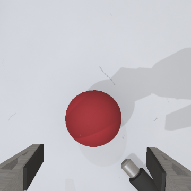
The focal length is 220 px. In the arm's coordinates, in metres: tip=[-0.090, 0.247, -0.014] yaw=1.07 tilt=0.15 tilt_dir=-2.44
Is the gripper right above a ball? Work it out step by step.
Ball: at (93, 118)
Spot straight below the gripper: (98, 146)
Offset right in the picture ≈ -0.003 m
Offset up in the picture ≈ 0.022 m
Picture right, in the arm's axes = (cos(yaw), sin(yaw)) = (cos(1.07), sin(1.07)) = (0.480, 0.877)
Picture up, in the arm's axes = (-sin(yaw), cos(yaw)) = (-0.877, 0.480)
Move = offset right × picture right + offset up × picture up = -0.003 × (0.480, 0.877) + 0.022 × (-0.877, 0.480) = (-0.021, 0.008) m
New position = tip + move = (-0.090, 0.247) + (-0.021, 0.008) = (-0.111, 0.255) m
Distance to move = √((-0.021)² + 0.008²) = 0.022 m
Lined up (within 0.02 m)? 0.022 ≥ 0.02, so no
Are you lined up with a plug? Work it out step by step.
Plug: at (138, 177)
Spot straight below the gripper: (98, 146)
Offset right in the picture ≈ 0.031 m
Offset up in the picture ≈ -0.027 m
Picture right, in the arm's axes = (cos(yaw), sin(yaw)) = (cos(1.07), sin(1.07)) = (0.480, 0.877)
Picture up, in the arm's axes = (-sin(yaw), cos(yaw)) = (-0.877, 0.480)
Move = offset right × picture right + offset up × picture up = 0.031 × (0.480, 0.877) + (-0.027) × (-0.877, 0.480) = (0.039, 0.014) m
New position = tip + move = (-0.090, 0.247) + (0.039, 0.014) = (-0.051, 0.261) m
Distance to move = √(0.039² + 0.014²) = 0.041 m
Lined up (within 0.02 m)? 0.041 ≥ 0.02, so no
